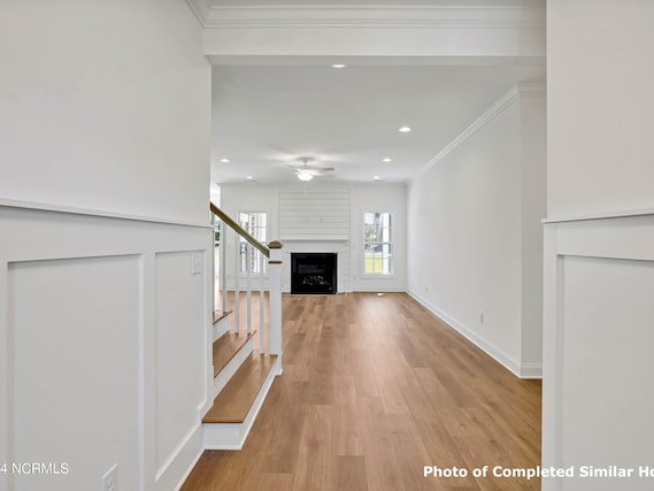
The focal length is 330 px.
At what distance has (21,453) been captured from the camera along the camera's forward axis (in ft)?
2.75

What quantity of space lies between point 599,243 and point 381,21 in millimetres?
1711

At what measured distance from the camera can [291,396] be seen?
102 inches

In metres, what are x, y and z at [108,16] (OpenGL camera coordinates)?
(-0.75, 0.78, -1.15)

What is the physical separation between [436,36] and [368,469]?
250 cm

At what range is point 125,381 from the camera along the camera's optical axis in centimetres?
125

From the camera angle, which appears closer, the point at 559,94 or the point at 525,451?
the point at 559,94

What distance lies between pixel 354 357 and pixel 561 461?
2374mm

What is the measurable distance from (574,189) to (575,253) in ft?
0.76

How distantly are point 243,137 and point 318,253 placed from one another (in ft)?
13.1

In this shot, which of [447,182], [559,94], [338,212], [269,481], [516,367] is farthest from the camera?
[338,212]

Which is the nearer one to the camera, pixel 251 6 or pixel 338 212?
pixel 251 6

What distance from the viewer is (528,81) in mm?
2828

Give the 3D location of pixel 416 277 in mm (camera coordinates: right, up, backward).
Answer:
(1871, -672, -6859)

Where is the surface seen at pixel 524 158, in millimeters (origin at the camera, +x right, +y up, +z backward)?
(1769, 780, -2927)

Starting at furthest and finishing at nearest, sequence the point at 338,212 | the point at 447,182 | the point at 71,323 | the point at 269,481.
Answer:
the point at 338,212
the point at 447,182
the point at 269,481
the point at 71,323

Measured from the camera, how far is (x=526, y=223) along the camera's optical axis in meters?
2.93

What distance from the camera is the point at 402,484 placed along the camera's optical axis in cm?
166

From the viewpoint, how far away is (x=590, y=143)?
108cm

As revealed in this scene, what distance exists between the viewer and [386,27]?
1.97 meters

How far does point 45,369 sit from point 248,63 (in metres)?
1.92

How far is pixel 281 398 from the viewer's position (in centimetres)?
256
